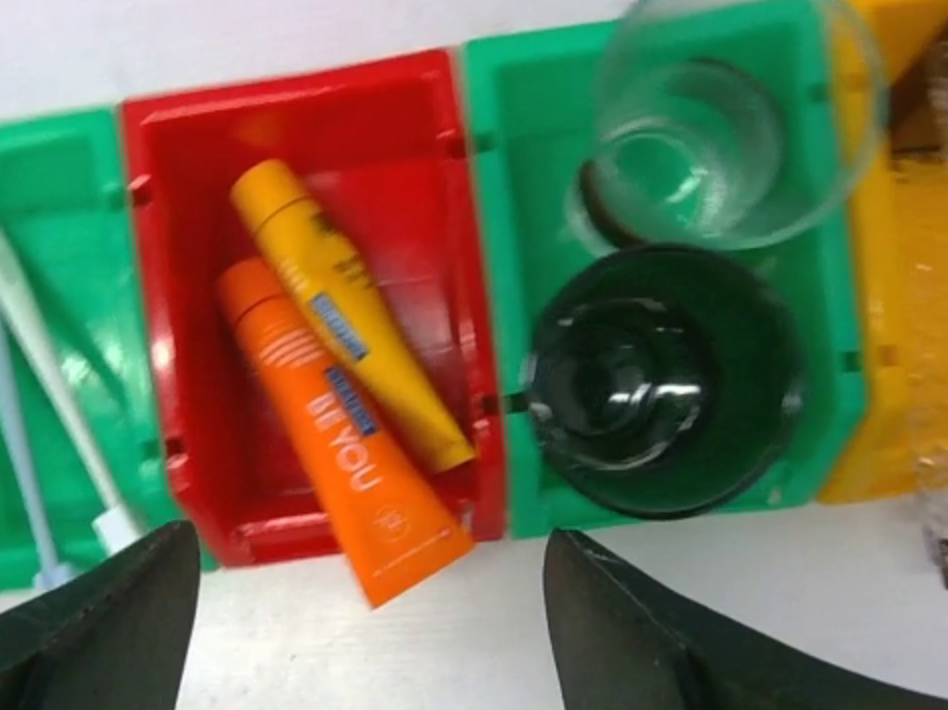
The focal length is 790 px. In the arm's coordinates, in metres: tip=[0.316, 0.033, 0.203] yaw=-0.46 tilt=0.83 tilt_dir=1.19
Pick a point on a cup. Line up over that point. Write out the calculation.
Cup: pixel (741, 81)
Where the gripper would land: (408, 474)
Gap right in the image: about 0.114 m
Gap up in the image: about 0.138 m
Image right, in the arm's axes = (cos(yaw), sin(yaw)) = (cos(-0.46), sin(-0.46)) = (0.896, -0.444)
Image up, in the arm's axes = (-sin(yaw), cos(yaw)) = (0.444, 0.896)
Move = gap right * image right + gap up * image up = 0.114 * (0.896, -0.444) + 0.138 * (0.444, 0.896) = (0.163, 0.073) m
Goal = tip + move = (0.316, 0.033) + (0.163, 0.073) = (0.479, 0.106) m
Distance to move = sqrt(0.163^2 + 0.073^2) = 0.179 m
Lined up before moving (within 0.02 m)? 0.179 >= 0.02, so no
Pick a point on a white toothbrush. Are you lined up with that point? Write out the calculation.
White toothbrush: pixel (119, 527)
Where the gripper would land: (408, 474)
Gap right in the image: about -0.109 m
Gap up in the image: about -0.021 m
Image right, in the arm's axes = (cos(yaw), sin(yaw)) = (cos(-0.46), sin(-0.46)) = (0.896, -0.444)
Image up, in the arm's axes = (-sin(yaw), cos(yaw)) = (0.444, 0.896)
Move = gap right * image right + gap up * image up = -0.109 * (0.896, -0.444) + (-0.021) * (0.444, 0.896) = (-0.107, 0.030) m
Goal = tip + move = (0.316, 0.033) + (-0.107, 0.030) = (0.209, 0.063) m
Distance to move = sqrt((-0.107)^2 + 0.030^2) = 0.111 m
Lined up (within 0.02 m)? 0.111 >= 0.02, so no
